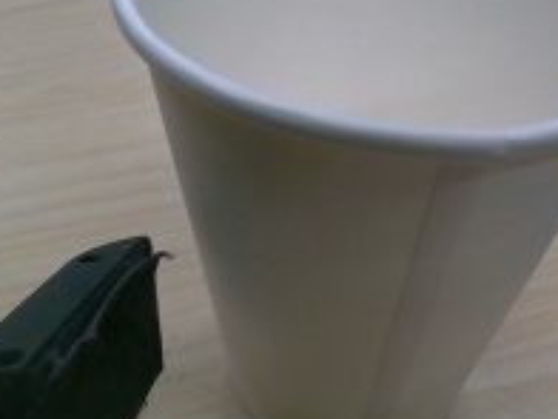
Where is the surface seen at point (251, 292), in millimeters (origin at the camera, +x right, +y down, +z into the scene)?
(-4, 12, 91)

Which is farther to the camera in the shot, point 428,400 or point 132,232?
point 132,232

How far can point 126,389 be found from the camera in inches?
3.36

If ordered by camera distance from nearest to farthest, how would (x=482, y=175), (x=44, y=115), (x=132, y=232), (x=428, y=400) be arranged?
(x=482, y=175)
(x=428, y=400)
(x=132, y=232)
(x=44, y=115)

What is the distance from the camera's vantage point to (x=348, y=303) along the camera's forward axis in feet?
0.27

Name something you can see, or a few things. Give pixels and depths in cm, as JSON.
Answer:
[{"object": "paper cup", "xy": [391, 158], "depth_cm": 6.1}]

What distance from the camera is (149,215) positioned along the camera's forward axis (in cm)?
18.0

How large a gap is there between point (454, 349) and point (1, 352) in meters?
0.07

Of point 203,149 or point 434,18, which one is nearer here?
point 203,149

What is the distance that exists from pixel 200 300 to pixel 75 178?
62 mm

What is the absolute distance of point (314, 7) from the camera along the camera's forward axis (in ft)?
0.39

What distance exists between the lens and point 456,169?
62 millimetres

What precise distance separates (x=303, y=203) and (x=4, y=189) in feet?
0.47

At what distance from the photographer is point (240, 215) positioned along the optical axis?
0.08 m

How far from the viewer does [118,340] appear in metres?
0.08

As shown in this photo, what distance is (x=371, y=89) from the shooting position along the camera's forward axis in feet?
0.41

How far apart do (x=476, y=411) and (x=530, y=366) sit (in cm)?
2.0

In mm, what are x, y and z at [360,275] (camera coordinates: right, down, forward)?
(10, 8, 77)
